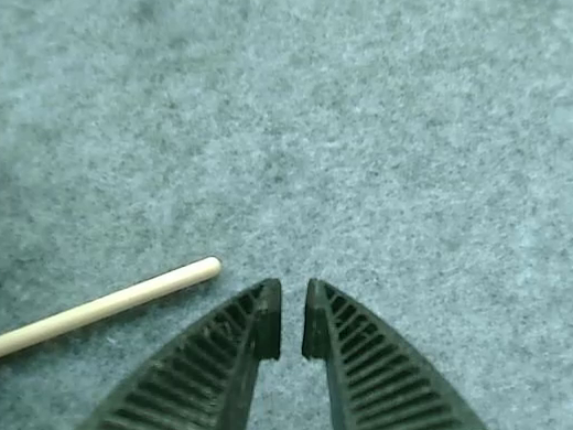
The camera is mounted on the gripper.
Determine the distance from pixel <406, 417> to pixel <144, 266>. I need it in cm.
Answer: 15.6 centimeters
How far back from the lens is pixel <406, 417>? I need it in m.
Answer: 0.085 meters
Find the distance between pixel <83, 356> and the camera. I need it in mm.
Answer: 214 millimeters
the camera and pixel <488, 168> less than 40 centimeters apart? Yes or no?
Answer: yes
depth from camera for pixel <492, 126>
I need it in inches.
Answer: 8.9 inches
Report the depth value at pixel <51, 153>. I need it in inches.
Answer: 8.8 inches
